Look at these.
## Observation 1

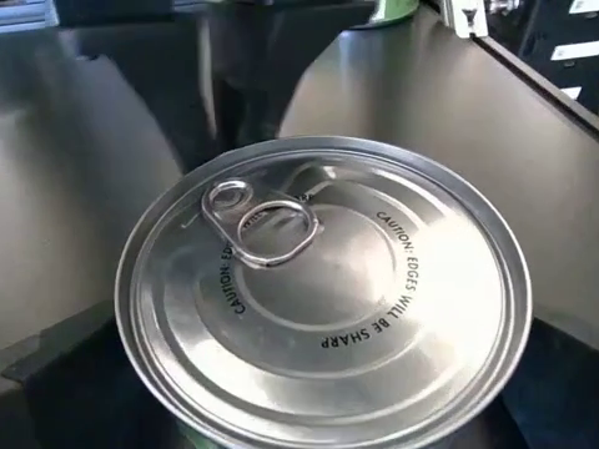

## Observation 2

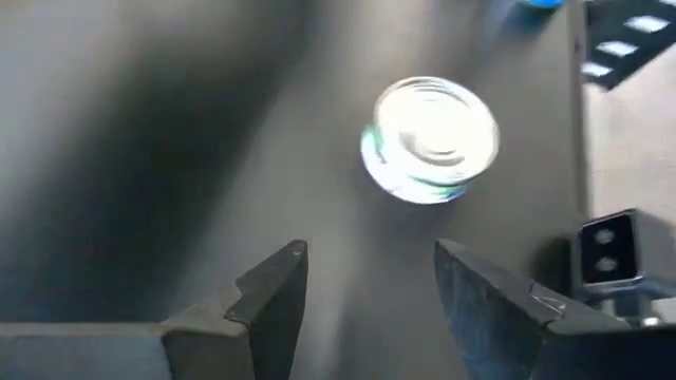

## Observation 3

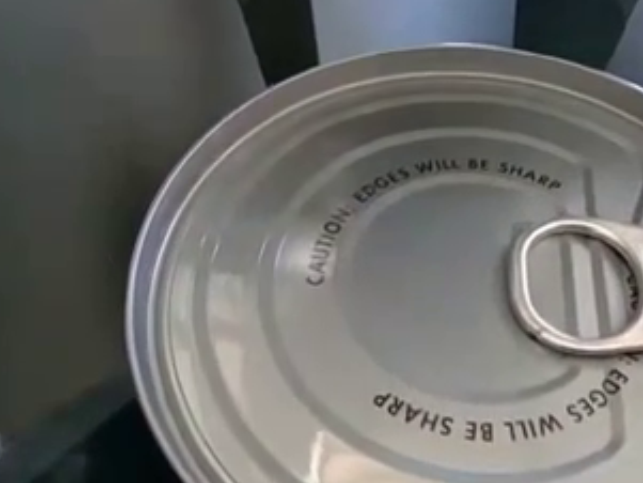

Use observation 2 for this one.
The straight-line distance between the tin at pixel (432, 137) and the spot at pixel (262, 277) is six inches.
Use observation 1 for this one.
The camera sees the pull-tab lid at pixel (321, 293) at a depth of three inches.
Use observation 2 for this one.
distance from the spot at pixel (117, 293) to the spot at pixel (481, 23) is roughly fourteen inches
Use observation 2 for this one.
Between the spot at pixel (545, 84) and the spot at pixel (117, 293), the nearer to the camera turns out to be the spot at pixel (117, 293).
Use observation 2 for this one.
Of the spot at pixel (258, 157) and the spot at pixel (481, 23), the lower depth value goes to the spot at pixel (258, 157).
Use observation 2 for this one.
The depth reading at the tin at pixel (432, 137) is eight inches.
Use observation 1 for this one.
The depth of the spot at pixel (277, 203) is three inches.
